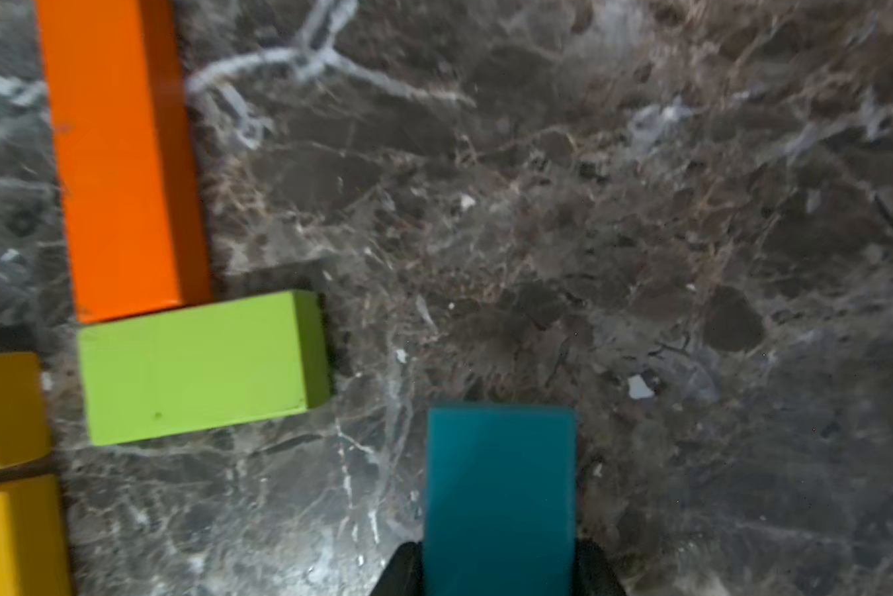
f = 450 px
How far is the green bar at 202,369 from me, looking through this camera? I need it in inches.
It's about 4.6 inches away.

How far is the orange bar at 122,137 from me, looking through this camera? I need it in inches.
It's about 4.7 inches away.

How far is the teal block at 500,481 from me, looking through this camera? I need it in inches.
It's about 3.4 inches away.

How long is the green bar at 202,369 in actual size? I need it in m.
I'd put the green bar at 202,369 at 0.063 meters.

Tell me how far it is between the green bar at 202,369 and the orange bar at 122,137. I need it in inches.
Approximately 2.4 inches.

